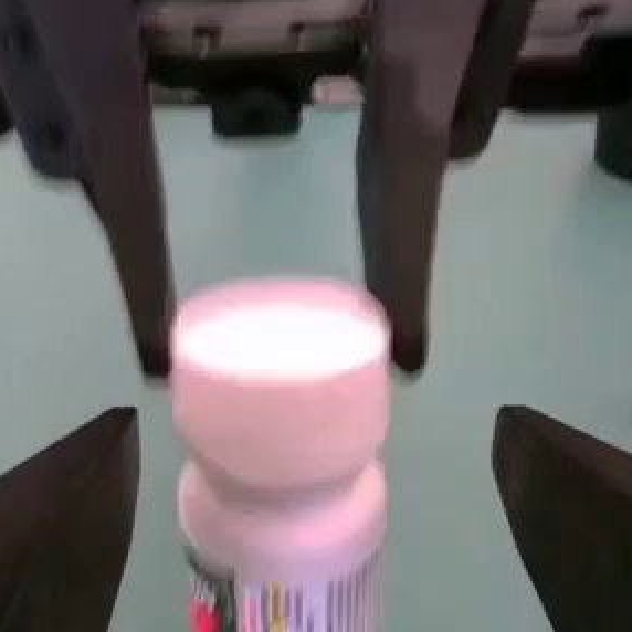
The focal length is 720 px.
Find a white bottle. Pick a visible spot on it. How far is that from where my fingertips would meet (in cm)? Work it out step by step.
Where the fingertips would meet: pixel (315, 432), depth: about 10.9 cm
White bottle: pixel (279, 341), depth: about 9.7 cm
Forward = object depth - fingertip depth = 9.7 - 10.9 = -1.2 cm
Right of the fingertips: about -0.6 cm
Down from the fingertips: about -1.4 cm
Distance = sqrt(forward^2 + right^2 + down^2) = sqrt((-1.2)^2 + (-0.6)^2 + (-1.4)^2) = 1.9 cm
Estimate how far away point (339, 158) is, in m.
0.562
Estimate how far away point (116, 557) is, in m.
0.092
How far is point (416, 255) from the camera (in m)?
0.102
